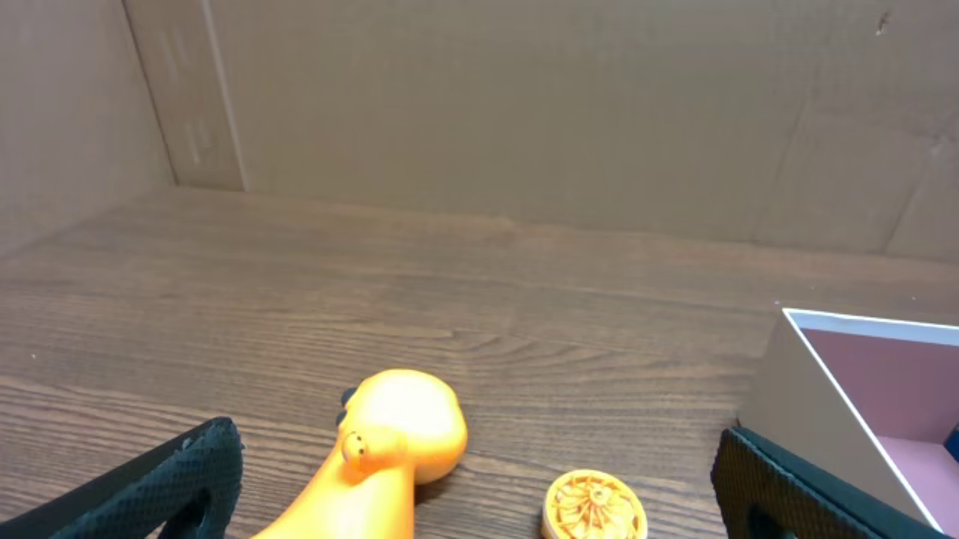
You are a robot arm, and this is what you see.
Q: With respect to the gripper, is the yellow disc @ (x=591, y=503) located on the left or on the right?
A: Right
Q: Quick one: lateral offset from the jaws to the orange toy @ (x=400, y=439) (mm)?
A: 38 millimeters left
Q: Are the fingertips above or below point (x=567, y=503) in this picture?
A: Above
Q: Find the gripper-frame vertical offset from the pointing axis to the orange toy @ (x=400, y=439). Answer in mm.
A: 103 millimeters down
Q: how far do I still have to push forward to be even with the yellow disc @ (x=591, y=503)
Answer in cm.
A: 10.1 centimeters
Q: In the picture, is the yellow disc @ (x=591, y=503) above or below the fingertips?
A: Below
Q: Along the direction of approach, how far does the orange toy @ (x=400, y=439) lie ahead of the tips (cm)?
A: 10.3 centimeters
